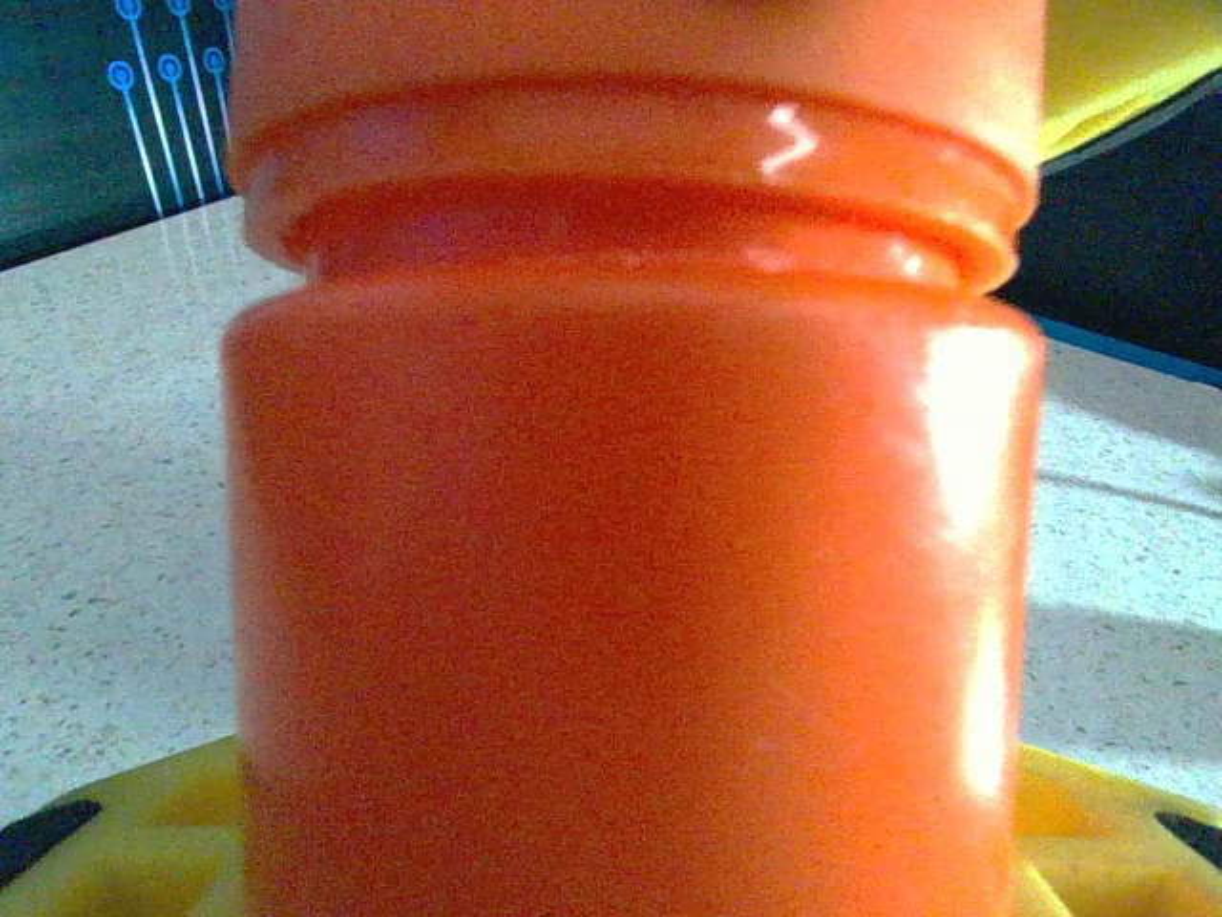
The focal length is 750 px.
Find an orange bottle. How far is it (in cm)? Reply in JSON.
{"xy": [631, 574], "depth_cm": 4.2}
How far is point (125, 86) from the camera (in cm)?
49.3
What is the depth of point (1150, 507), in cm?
39.3
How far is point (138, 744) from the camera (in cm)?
23.2
